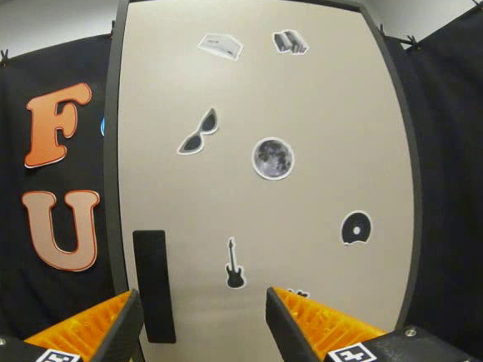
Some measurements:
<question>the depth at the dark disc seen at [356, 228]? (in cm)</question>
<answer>I'd estimate 26.5 centimeters.</answer>
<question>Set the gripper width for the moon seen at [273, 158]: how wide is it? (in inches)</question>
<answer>Roughly 1.8 inches.</answer>
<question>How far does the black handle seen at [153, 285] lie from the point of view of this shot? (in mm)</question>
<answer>274 millimeters from the camera.</answer>
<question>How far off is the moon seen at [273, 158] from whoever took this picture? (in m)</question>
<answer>It's 0.278 meters away.</answer>
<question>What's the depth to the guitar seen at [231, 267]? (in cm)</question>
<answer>Depth: 27.0 centimeters.</answer>
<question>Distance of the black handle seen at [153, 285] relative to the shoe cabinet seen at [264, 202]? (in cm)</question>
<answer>Somewhere around 15.8 centimeters.</answer>
